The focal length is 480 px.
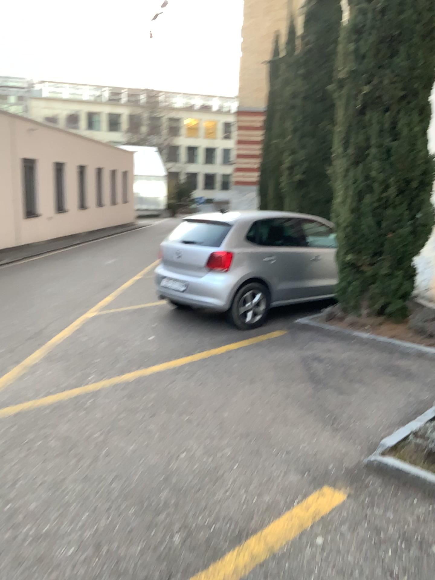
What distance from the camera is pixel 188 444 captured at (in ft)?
10.5

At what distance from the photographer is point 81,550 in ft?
7.27

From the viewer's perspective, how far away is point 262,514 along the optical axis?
8.07 feet

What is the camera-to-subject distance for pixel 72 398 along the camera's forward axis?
3.93m

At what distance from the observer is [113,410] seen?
371cm

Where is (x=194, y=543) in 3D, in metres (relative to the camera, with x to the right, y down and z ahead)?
(-0.10, 1.21, 2.25)

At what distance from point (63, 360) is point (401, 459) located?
130 inches

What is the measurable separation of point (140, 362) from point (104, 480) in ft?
7.04

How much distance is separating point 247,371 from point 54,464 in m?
2.19

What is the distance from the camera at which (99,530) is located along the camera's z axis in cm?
235

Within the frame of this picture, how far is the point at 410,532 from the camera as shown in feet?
7.84

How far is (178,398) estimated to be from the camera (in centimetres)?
395

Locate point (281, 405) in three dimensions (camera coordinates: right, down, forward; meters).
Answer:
(0.51, 0.97, 3.87)

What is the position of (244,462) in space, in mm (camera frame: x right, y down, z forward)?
(174, 1104, 2996)

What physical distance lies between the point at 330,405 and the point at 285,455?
0.93m

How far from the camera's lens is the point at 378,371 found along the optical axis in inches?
187

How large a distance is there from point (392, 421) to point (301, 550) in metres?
1.62
